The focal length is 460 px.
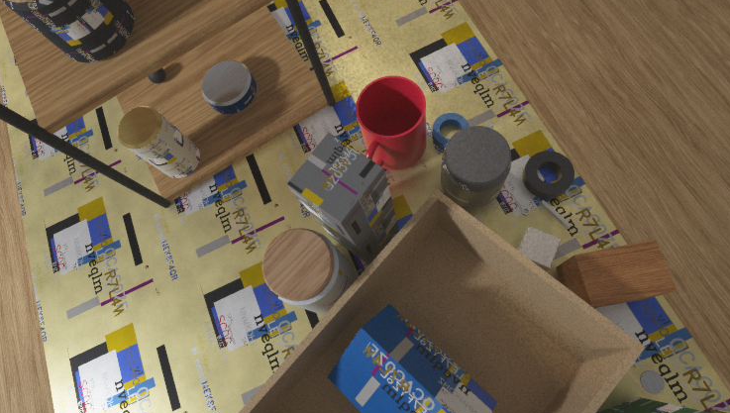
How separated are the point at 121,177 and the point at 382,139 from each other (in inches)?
13.84

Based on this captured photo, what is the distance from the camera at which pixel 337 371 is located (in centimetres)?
54.6

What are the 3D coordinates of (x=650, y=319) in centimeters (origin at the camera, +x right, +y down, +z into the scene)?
(35.0, 13.8, 58.1)

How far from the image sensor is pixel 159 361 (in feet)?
2.11

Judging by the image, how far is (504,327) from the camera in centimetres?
59.7

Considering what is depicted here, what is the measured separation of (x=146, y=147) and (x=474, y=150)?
0.44 m

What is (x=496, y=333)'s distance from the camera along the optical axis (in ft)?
1.95

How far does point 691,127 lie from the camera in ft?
4.65

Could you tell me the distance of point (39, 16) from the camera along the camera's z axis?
0.42 metres

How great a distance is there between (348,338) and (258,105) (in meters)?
0.39

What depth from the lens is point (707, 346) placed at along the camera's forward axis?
4.079 feet

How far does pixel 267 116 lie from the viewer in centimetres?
73.1

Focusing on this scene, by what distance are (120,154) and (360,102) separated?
437mm

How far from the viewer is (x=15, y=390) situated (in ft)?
4.76

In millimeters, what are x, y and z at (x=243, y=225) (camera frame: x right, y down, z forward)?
(-185, 28, 689)

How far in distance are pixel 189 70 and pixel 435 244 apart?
514 mm

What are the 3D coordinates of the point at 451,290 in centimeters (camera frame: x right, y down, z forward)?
(11.4, 11.2, 61.8)
